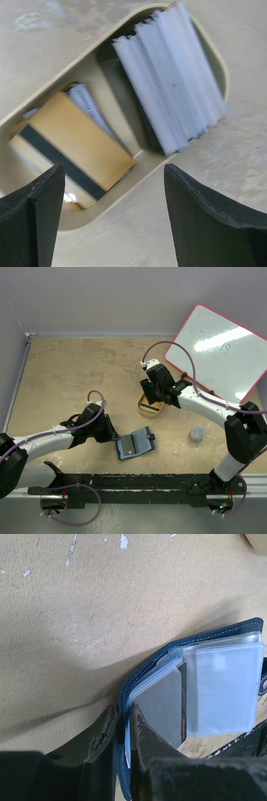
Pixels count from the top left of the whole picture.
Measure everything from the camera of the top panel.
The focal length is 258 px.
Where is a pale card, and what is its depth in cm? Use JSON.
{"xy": [89, 106], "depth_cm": 21.1}
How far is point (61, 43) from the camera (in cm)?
21.1
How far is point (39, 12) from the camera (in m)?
0.20
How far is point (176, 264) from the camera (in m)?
0.27
